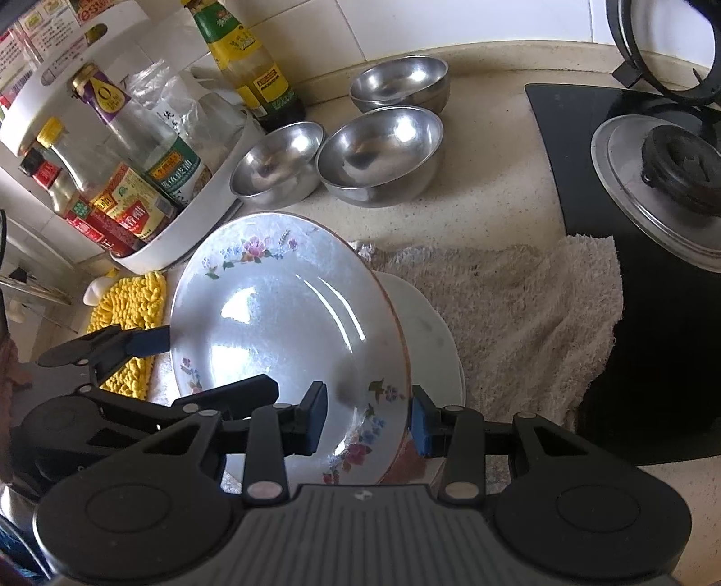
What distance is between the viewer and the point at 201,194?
335mm

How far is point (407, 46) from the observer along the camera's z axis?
1.131 ft

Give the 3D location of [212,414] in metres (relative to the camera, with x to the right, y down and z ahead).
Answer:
(-0.042, 0.029, 0.087)

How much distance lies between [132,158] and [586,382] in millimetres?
455

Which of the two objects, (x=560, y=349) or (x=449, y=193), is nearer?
(x=560, y=349)

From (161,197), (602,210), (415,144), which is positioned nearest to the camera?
(602,210)

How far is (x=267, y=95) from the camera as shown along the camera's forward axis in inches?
14.75

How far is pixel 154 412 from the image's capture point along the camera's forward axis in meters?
0.113

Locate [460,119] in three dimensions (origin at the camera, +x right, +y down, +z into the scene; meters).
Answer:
(0.109, -0.211, 0.313)

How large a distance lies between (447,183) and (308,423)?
251 mm

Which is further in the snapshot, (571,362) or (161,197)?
(161,197)

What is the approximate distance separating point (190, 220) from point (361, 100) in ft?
0.754

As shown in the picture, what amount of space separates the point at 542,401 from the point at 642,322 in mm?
90

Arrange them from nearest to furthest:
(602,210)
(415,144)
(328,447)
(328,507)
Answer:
(328,507), (328,447), (602,210), (415,144)

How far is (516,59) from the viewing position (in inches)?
12.19

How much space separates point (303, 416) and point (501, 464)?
0.119 meters

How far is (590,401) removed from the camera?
15.8cm

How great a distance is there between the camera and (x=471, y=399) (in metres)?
0.187

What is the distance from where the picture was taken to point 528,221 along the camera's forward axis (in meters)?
0.231

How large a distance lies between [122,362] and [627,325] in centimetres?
32.4

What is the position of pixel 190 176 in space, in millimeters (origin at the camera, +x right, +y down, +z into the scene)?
(-197, -158, 335)

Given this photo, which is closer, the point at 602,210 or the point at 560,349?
the point at 560,349

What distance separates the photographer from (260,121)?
41.4cm
